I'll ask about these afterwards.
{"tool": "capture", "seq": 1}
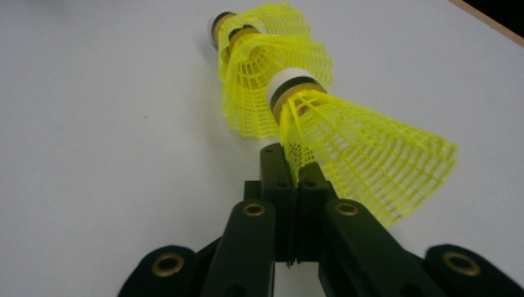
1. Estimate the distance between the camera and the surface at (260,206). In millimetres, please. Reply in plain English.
I'd estimate 73 millimetres.
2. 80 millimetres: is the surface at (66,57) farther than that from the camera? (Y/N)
Y
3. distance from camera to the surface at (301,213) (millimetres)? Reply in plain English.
77 millimetres, roughly.
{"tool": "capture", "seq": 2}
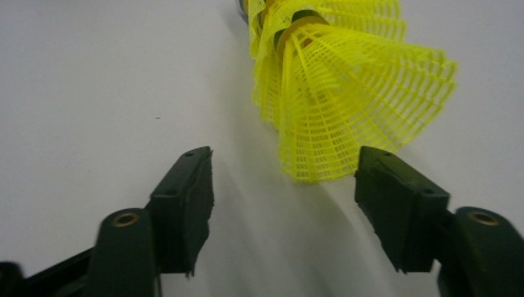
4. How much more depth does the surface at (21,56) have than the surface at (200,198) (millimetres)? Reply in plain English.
That's about 63 millimetres.
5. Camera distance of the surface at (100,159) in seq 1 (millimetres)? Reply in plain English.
Approximately 142 millimetres.
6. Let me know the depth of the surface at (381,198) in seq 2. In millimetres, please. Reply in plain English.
Around 76 millimetres.
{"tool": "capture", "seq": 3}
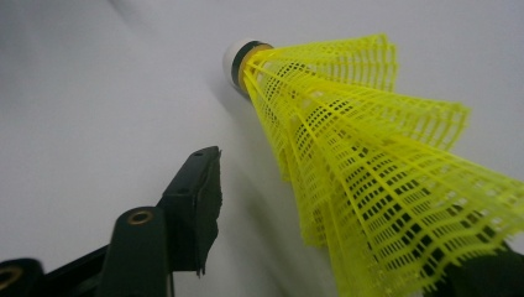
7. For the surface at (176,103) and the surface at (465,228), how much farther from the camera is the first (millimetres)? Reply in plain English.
Around 97 millimetres, I think.
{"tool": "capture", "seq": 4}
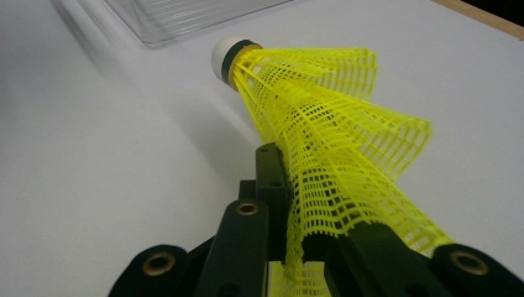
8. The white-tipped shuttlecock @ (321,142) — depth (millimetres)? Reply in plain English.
Maybe 86 millimetres.
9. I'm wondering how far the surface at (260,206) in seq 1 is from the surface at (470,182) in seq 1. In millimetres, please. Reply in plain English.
Somewhere around 179 millimetres.
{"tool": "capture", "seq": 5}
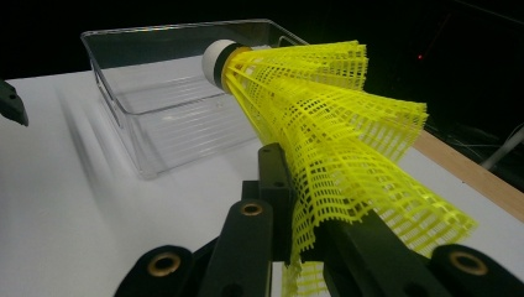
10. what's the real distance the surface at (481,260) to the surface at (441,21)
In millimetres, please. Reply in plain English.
That's roughly 1983 millimetres.
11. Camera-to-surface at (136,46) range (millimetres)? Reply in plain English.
It's roughly 328 millimetres from the lens.
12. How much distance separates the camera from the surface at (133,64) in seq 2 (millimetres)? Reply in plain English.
145 millimetres, roughly.
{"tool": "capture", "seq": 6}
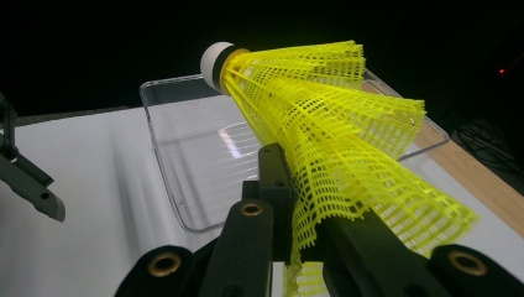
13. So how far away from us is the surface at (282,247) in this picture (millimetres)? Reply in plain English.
The camera is 80 millimetres from the surface at (282,247).
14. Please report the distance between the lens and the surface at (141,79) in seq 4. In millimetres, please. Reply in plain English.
The depth is 198 millimetres.
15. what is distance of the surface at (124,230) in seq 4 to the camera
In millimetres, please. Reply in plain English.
The surface at (124,230) in seq 4 sits about 131 millimetres away.
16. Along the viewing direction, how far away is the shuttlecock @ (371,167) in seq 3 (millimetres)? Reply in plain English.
65 millimetres from the camera.
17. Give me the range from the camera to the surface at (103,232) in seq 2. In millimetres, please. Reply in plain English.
Close to 54 millimetres.
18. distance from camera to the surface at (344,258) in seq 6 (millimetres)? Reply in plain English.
It's 61 millimetres away.
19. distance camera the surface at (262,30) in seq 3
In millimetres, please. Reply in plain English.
181 millimetres or so.
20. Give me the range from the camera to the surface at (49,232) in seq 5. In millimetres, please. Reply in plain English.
Around 204 millimetres.
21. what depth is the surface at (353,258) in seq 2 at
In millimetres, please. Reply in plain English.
104 millimetres.
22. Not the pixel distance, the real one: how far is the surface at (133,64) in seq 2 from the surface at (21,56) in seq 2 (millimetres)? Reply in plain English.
Roughly 57 millimetres.
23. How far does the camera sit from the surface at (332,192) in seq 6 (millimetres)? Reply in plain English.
Its depth is about 74 millimetres.
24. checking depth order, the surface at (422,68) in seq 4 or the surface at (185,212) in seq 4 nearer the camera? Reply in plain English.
The surface at (185,212) in seq 4, by the look of it.
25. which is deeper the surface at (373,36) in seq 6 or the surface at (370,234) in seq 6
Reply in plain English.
The surface at (373,36) in seq 6 is further away.
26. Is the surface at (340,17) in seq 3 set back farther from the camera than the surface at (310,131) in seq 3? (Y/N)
Y
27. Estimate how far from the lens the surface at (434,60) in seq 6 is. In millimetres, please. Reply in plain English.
Maybe 1240 millimetres.
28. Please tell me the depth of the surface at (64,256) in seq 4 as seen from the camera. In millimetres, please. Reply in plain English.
Its depth is about 122 millimetres.
